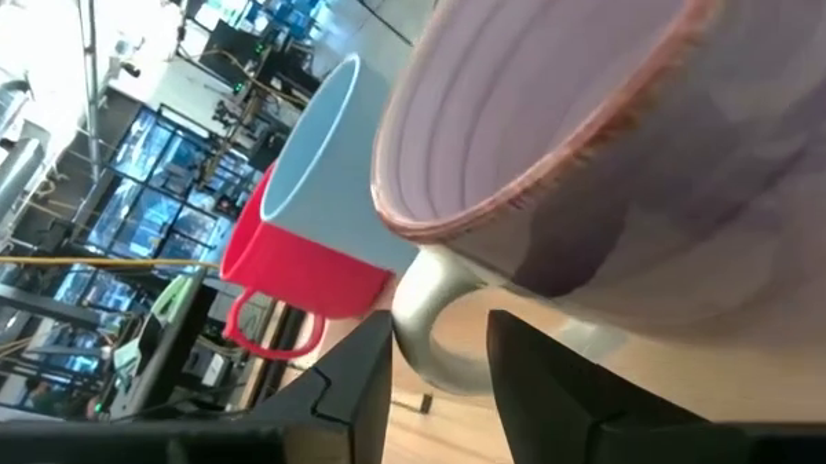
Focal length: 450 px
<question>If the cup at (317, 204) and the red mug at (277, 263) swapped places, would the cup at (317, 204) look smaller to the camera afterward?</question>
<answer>Yes</answer>
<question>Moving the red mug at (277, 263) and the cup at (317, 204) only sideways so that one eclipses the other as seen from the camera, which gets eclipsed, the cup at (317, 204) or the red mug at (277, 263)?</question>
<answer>The red mug</answer>
